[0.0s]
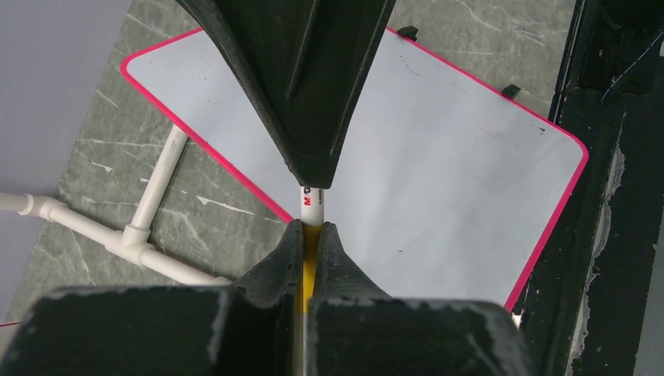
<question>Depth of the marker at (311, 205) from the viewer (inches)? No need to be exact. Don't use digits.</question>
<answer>Five inches</answer>
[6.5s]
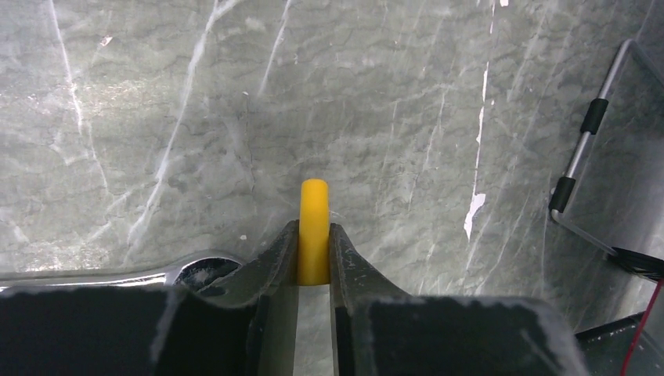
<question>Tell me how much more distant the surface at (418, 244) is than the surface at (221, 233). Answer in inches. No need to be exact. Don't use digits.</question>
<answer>Two inches</answer>
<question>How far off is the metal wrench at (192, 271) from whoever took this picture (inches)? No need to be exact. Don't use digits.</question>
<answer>Six inches</answer>
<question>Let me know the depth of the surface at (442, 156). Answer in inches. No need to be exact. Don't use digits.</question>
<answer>Eight inches</answer>
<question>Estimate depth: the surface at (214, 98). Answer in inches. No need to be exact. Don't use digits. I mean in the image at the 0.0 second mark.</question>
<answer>Thirteen inches</answer>
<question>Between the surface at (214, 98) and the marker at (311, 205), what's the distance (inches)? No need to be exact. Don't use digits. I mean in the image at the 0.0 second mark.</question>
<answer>Nine inches</answer>
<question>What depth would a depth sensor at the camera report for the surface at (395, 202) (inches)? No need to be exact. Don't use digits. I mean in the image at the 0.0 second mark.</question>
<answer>Eleven inches</answer>
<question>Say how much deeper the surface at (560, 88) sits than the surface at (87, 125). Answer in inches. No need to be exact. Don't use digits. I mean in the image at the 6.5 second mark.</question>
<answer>Four inches</answer>
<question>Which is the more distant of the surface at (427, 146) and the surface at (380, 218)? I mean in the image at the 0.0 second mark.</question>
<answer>The surface at (427, 146)</answer>
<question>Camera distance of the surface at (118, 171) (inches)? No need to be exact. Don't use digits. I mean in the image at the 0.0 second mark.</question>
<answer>Twenty-two inches</answer>
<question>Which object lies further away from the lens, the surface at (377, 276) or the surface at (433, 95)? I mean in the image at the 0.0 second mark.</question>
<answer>The surface at (433, 95)</answer>
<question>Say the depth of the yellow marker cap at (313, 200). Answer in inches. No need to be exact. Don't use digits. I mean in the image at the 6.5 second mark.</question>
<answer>Five inches</answer>
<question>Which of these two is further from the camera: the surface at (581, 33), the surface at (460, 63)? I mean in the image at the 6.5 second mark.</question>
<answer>The surface at (581, 33)</answer>
